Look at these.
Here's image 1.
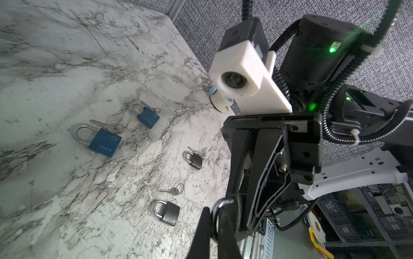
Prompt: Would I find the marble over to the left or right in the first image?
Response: left

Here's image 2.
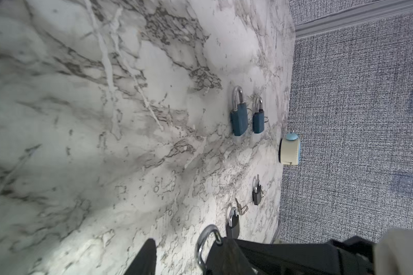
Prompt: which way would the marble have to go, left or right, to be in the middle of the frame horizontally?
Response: right

